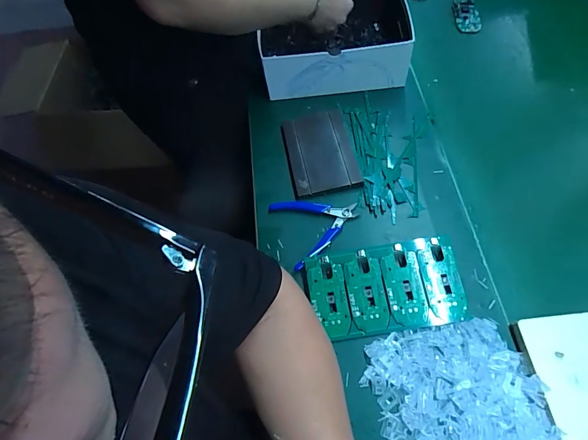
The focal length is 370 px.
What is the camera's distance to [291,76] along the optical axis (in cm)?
57.8

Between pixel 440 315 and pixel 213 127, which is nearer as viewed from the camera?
pixel 440 315

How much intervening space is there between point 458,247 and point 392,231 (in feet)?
0.277

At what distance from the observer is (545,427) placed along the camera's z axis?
1.234ft

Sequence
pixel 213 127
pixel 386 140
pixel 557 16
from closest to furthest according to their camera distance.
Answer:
pixel 213 127 < pixel 386 140 < pixel 557 16

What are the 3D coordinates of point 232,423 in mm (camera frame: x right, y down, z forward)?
(-60, 199, 360)

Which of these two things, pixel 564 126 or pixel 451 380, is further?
pixel 564 126

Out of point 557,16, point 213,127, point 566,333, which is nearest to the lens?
point 566,333

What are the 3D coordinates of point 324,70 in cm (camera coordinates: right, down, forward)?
(4.7, -23.1, 56.7)

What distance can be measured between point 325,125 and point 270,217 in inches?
6.68

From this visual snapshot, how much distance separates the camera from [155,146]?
0.543 meters

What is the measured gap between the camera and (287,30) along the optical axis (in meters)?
0.632

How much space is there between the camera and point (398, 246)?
46.8 centimetres

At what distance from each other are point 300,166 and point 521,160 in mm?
496

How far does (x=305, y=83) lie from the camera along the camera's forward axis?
1.936 ft

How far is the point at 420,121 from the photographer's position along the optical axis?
583mm

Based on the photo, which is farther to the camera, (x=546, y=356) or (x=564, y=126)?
(x=564, y=126)

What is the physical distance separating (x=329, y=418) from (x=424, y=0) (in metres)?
0.763

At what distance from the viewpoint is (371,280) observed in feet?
1.516

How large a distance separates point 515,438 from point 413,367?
4.43 inches

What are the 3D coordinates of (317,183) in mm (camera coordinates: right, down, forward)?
(35, -53, 533)

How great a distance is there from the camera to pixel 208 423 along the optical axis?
0.313 meters

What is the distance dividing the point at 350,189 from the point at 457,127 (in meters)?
0.369
